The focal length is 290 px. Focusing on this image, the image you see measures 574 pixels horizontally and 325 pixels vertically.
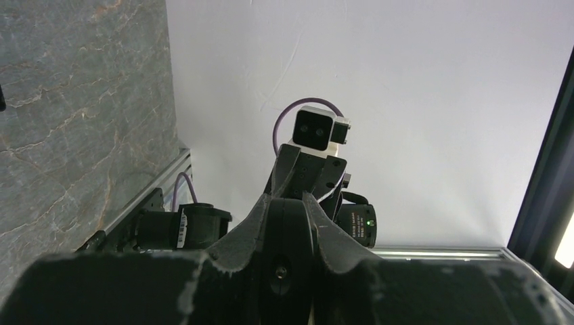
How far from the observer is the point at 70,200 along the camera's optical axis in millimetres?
331

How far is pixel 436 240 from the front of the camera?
2.854ft

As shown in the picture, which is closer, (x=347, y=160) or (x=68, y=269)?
(x=68, y=269)

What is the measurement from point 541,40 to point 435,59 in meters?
0.246

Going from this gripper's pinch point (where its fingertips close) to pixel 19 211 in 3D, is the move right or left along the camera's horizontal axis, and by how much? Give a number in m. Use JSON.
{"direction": "left", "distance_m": 0.250}

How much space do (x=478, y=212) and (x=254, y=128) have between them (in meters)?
0.685

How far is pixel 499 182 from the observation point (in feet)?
2.636

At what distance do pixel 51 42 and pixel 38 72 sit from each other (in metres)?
0.038

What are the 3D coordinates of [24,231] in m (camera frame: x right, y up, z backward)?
(-0.253, -0.065, -0.273)

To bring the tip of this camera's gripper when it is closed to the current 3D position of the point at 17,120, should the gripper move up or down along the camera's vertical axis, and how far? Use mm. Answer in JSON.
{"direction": "up", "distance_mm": 58}

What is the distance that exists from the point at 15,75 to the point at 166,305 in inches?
13.36

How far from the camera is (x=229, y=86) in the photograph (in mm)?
700

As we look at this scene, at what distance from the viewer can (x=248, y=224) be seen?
0.333 feet

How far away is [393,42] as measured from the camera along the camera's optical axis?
2.196ft

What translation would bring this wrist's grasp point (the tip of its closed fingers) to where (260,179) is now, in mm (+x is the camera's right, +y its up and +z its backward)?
(-80, -25, -641)

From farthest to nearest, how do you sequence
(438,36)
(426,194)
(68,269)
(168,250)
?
(426,194)
(438,36)
(168,250)
(68,269)

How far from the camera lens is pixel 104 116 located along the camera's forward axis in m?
0.391

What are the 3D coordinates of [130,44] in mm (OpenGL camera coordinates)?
(-251, 185, -452)

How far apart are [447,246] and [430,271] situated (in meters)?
0.990

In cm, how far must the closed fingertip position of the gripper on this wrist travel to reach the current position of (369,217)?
23.2

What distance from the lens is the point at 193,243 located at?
43.7 centimetres

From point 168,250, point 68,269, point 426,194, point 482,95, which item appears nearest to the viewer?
point 68,269

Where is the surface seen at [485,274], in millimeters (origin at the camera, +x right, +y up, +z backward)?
(23, -13, -34)

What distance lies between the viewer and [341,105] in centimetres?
72.1

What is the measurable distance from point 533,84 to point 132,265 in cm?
93.4

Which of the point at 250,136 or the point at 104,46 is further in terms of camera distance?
the point at 250,136
